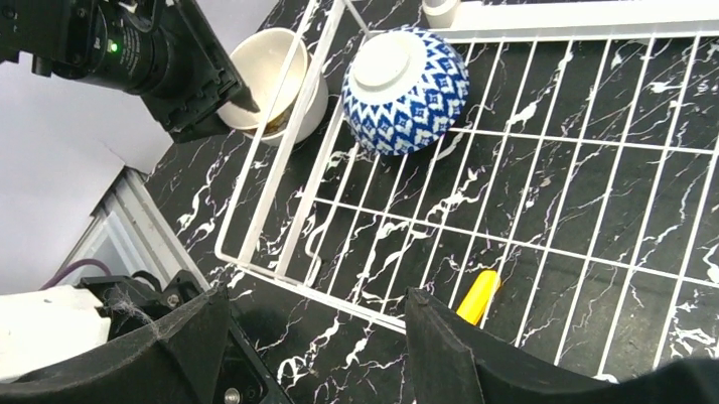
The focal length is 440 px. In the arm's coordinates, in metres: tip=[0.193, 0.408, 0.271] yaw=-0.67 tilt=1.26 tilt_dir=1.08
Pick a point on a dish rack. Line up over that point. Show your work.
Dish rack: at (592, 20)
Going straight down, the gripper lands at: (478, 356)
Offset right in the picture: about 0.130 m
Offset up in the picture: about 0.252 m
Picture right, in the arm's axes = (cos(yaw), sin(yaw)) = (cos(-0.67), sin(-0.67)) = (0.784, -0.621)
Picture up, in the arm's axes = (-sin(yaw), cos(yaw)) = (0.621, 0.784)
Move = offset right * picture right + offset up * picture up = 0.130 * (0.784, -0.621) + 0.252 * (0.621, 0.784) = (0.258, 0.117) m
New position = tip + move = (0.193, 0.408) + (0.258, 0.117) = (0.451, 0.525) m
Distance to move = sqrt(0.258^2 + 0.117^2) = 0.283 m
Already lined up (within 0.02 m)? 0.283 >= 0.02, so no
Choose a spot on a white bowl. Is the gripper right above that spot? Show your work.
White bowl: at (257, 57)
Going straight down, the gripper lands at: (478, 356)
Offset right in the picture: about -0.179 m
Offset up in the picture: about 0.320 m
Picture right, in the arm's axes = (cos(yaw), sin(yaw)) = (cos(-0.67), sin(-0.67)) = (0.784, -0.621)
Picture up, in the arm's axes = (-sin(yaw), cos(yaw)) = (0.621, 0.784)
Move = offset right * picture right + offset up * picture up = -0.179 * (0.784, -0.621) + 0.320 * (0.621, 0.784) = (0.058, 0.362) m
New position = tip + move = (0.193, 0.408) + (0.058, 0.362) = (0.251, 0.770) m
Distance to move = sqrt(0.058^2 + 0.362^2) = 0.367 m
Lined up (within 0.02 m)? 0.367 >= 0.02, so no
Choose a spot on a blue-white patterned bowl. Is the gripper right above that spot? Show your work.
Blue-white patterned bowl: at (406, 85)
Going straight down, the gripper lands at: (478, 356)
Offset right in the picture: about -0.009 m
Offset up in the picture: about 0.200 m
Picture right, in the arm's axes = (cos(yaw), sin(yaw)) = (cos(-0.67), sin(-0.67)) = (0.784, -0.621)
Picture up, in the arm's axes = (-sin(yaw), cos(yaw)) = (0.621, 0.784)
Move = offset right * picture right + offset up * picture up = -0.009 * (0.784, -0.621) + 0.200 * (0.621, 0.784) = (0.117, 0.162) m
New position = tip + move = (0.193, 0.408) + (0.117, 0.162) = (0.310, 0.570) m
Distance to move = sqrt(0.117^2 + 0.162^2) = 0.200 m
Lined up (within 0.02 m)? 0.200 >= 0.02, so no
